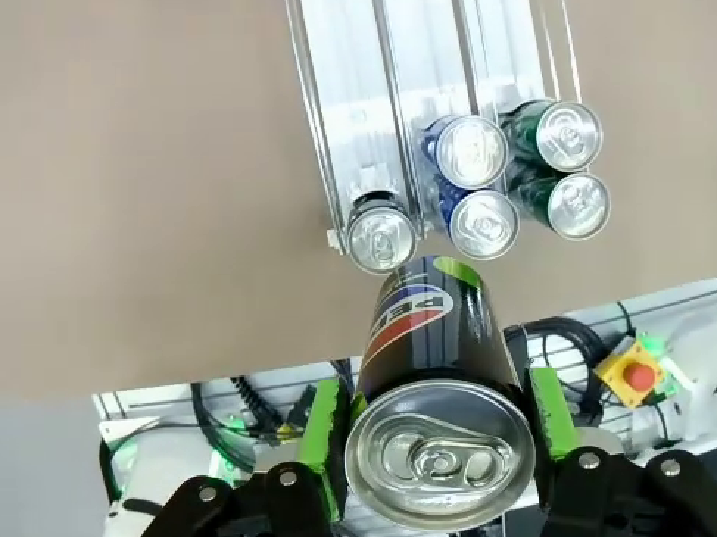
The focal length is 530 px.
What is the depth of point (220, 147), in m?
0.491
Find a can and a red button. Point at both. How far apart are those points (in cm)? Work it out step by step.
Can: at (464, 146), depth ~ 36.8 cm
Red button: at (641, 378), depth ~ 64.9 cm
Difference across the image ~ 36.9 cm
Depth difference = 64.9 - 36.8 = 28.1 cm
Total distance = sqrt(difference across the image**2 + depth difference**2) = sqrt(36.9**2 + 28.1**2) = 46.4 cm
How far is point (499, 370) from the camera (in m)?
0.140
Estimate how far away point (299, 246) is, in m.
0.523
